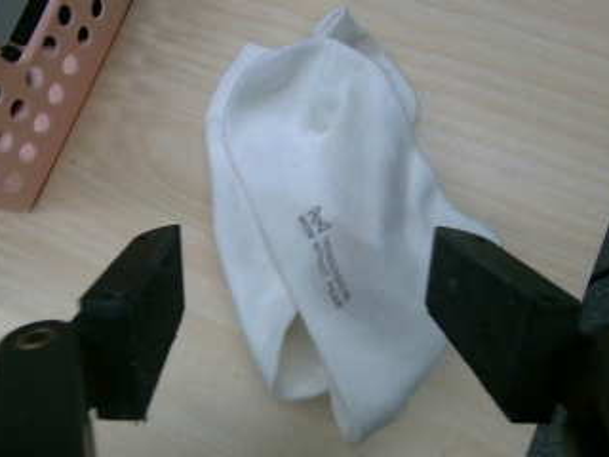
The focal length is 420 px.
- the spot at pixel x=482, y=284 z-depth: 82 mm
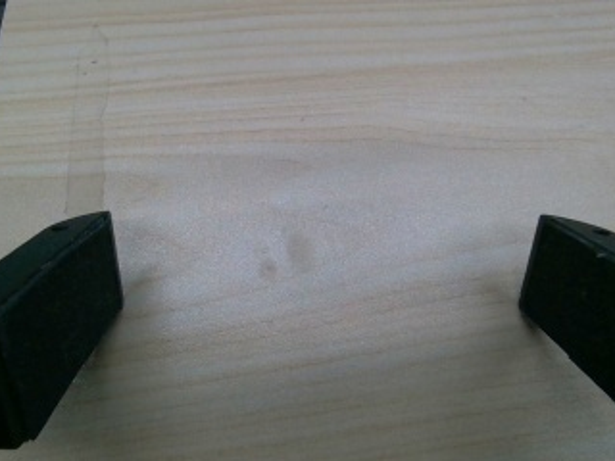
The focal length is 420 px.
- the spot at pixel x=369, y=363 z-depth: 126 mm
